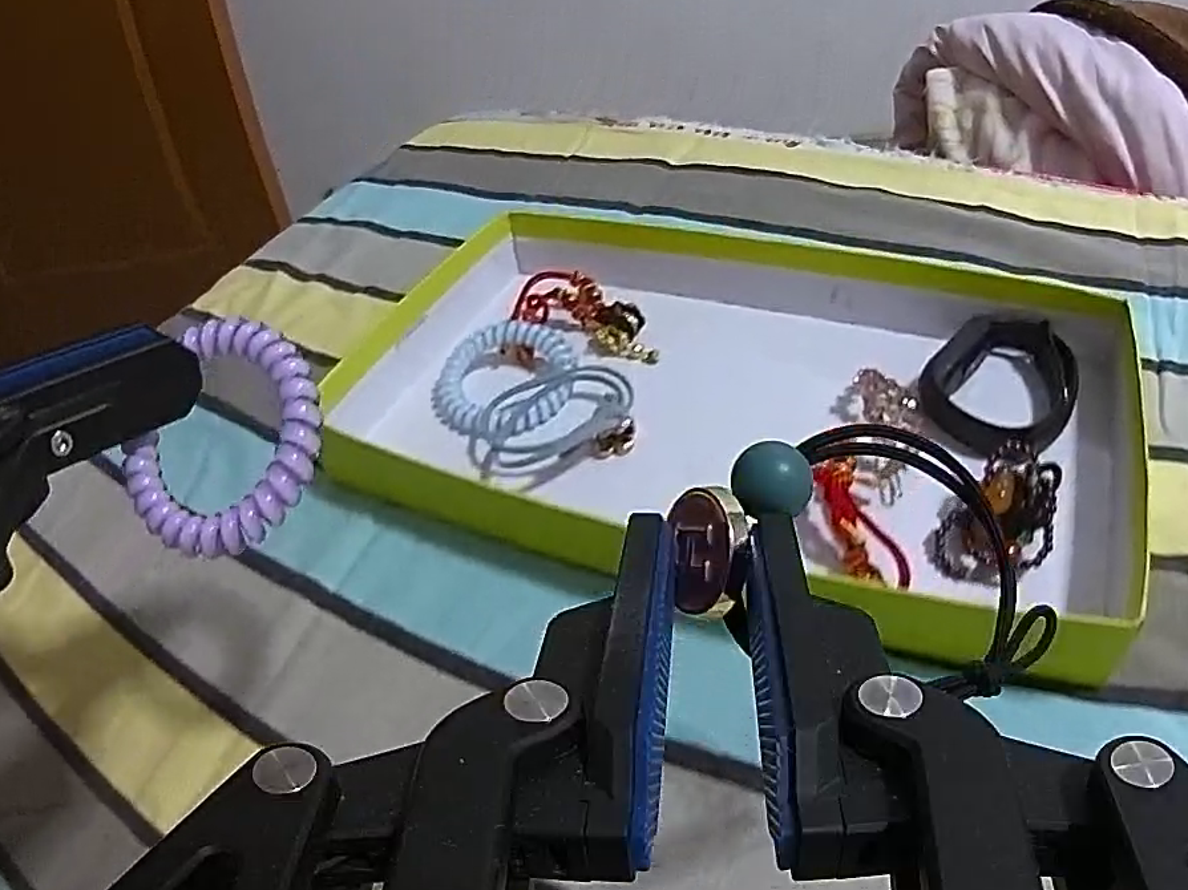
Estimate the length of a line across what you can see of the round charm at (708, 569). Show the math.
True size ~ 2.0 cm
Opposite edges: (708, 488), (708, 619)
Apparent size = 619 - 488 = 131 px
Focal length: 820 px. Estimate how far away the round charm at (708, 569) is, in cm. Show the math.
Distance from the camera = focal length * true size / apparent size = 820 * 2.0 / 131 = 12.5 cm
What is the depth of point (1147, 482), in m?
0.21
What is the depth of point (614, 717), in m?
0.08
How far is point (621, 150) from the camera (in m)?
0.49
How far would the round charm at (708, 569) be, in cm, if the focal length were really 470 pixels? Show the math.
Distance from the camera = focal length * true size / apparent size = 470 * 2.0 / 131 = 7.2 cm
